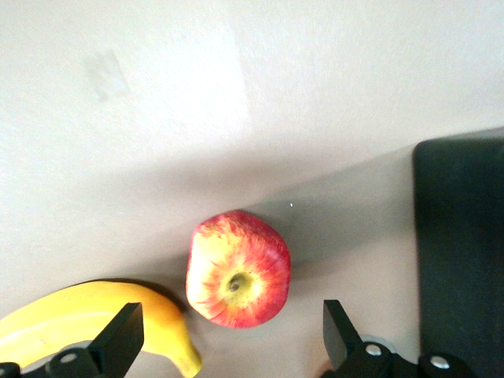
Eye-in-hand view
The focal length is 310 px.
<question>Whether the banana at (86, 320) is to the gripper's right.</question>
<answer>no</answer>
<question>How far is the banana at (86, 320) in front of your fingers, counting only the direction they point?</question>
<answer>41 mm</answer>
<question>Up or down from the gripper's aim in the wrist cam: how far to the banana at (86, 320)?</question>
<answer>down 29 mm</answer>
